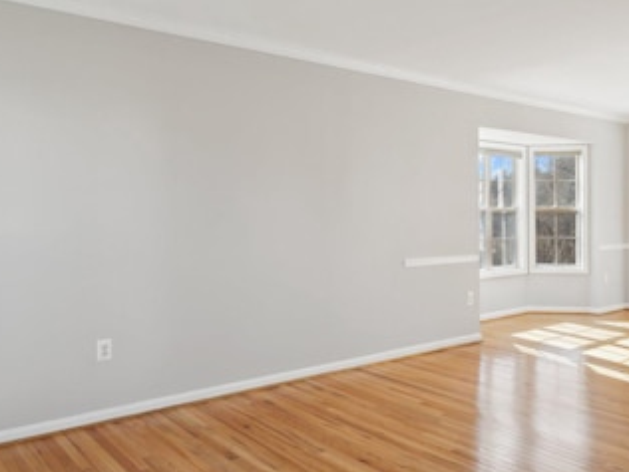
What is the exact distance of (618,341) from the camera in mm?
5675

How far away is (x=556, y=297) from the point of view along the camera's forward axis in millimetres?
7320

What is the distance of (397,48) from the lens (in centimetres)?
441

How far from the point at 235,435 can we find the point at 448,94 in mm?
3594

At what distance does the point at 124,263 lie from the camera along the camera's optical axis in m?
3.60

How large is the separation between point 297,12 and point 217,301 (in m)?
1.92

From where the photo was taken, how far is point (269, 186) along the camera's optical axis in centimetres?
423

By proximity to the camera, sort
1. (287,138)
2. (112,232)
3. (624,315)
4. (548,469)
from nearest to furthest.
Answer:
1. (548,469)
2. (112,232)
3. (287,138)
4. (624,315)

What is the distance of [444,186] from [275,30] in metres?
2.24

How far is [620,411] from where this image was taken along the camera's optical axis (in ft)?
12.2

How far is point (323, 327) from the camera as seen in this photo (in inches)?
181

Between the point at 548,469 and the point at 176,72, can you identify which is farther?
the point at 176,72

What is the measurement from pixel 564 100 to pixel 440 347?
122 inches

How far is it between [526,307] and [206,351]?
472 centimetres

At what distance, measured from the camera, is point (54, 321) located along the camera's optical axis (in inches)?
133

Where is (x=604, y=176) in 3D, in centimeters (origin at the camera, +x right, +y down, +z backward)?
(355, -74, -723)

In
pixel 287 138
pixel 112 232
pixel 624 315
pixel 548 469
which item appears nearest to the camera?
pixel 548 469

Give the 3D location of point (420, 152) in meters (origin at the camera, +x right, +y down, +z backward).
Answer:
(0.94, -0.74, -5.20)

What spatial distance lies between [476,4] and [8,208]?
2888 mm

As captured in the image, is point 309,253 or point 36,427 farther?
point 309,253

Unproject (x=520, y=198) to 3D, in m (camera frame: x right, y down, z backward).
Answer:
(2.53, -0.47, -7.26)

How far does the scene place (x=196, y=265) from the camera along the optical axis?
3889mm

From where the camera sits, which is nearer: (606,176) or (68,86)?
(68,86)
